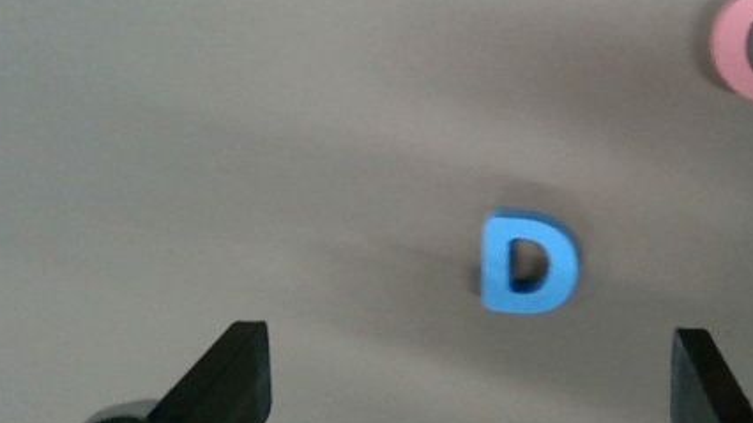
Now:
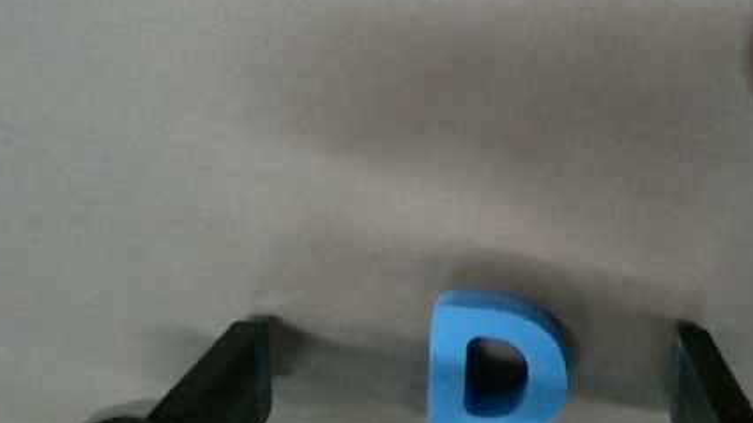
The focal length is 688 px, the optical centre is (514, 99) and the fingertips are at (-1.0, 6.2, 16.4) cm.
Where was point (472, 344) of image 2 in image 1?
[512, 243]
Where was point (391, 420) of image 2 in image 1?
[457, 298]
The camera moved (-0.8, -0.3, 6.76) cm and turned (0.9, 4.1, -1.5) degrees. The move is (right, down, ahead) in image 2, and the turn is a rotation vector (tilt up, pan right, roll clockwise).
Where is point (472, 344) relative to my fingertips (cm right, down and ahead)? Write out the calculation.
Match in image 1: (512, 243)
Lens distortion: small
With the camera's turn undone = (512, 243) rotated by (-0.9, -4.1, 1.5) degrees = (459, 254)
Shift in y = 254 - 344 = -90 px
Pixels from centre = 254 - 99 = 155 px
Depth = (focal length * move down - pixels from centre * move ahead) / shift = (688 * (-0.3) - 155 * 6.76) / (-90) = (-206.4 - 1047.8) / (-90) = -1254.2 / (-90) = 13.9 cm
Right of the camera = (x - centre x) * depth / focal length = (472 - 514) * 13.9 / 688 = -0.8 cm
Down from the camera = (y - centre y) * depth / focal length = (344 - 99) * 13.9 / 688 = 4.9 cm
From the fingertips = (right, down, depth) - fingertips = (-0.8, 4.9, 13.9) - (-1.0, 6.2, 16.4) = (0.2, -1.3, -2.5) cm
If I closed now, would that point be between the fingertips? maybe
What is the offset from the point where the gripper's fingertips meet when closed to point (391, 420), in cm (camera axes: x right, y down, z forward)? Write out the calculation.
Match in image 1: (457, 298)
Lens distortion: small
With the camera's turn undone = (457, 298) rotated by (-0.9, -4.1, 1.5) degrees = (401, 309)
Shift in y = 309 - 420 = -111 px
Pixels from centre = 309 - 99 = 210 px
Depth = (focal length * move down - pixels from centre * move ahead) / shift = (688 * (-0.3) - 210 * 6.76) / (-111) = (-206.4 - 1419.6) / (-111) = -1626 / (-111) = 14.6 cm
Right of the camera = (x - centre x) * depth / focal length = (391 - 514) * 14.6 / 688 = -2.6 cm
Down from the camera = (y - centre y) * depth / focal length = (420 - 99) * 14.6 / 688 = 6.8 cm
From the fingertips = (right, down, depth) - fingertips = (-2.6, 6.8, 14.6) - (-1.0, 6.2, 16.4) = (-1.6, 0.6, -1.8) cm
If I closed now, would that point be between the fingertips? yes
